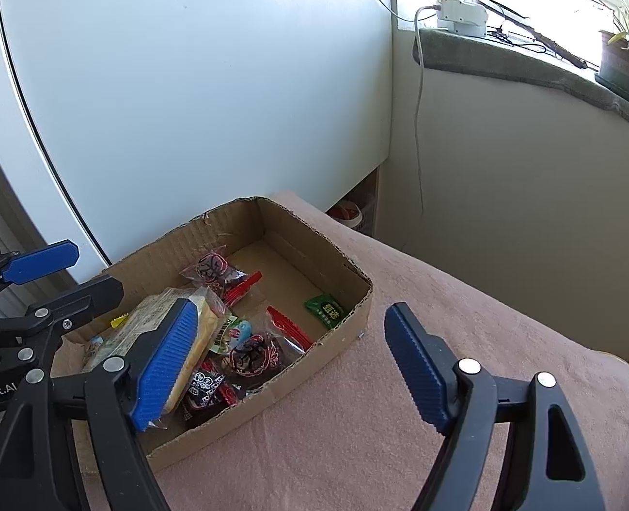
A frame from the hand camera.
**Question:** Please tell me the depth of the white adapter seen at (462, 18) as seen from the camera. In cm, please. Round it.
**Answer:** 40 cm

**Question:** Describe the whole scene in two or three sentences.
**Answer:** A black gripper with blue ridged pads reaches over an open cardboard box that holds several packaged snacks and sits on a pink fabric surface. Behind it is a large smooth white panel beside a pale wall. At the upper right, a windowsill holds a white electrical device with cables and part of a potted plant.

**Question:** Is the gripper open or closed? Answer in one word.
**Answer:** Open

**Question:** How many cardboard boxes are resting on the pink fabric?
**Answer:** There is one cardboard box on the pink fabric.

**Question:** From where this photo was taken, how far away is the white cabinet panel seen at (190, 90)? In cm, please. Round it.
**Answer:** 24 cm

